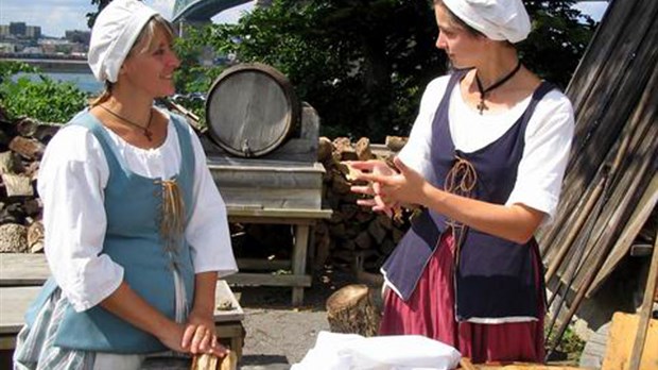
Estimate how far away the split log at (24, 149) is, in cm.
657.4
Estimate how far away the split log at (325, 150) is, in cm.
677.3
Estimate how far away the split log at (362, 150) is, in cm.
698.4
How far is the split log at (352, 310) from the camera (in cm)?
421.9
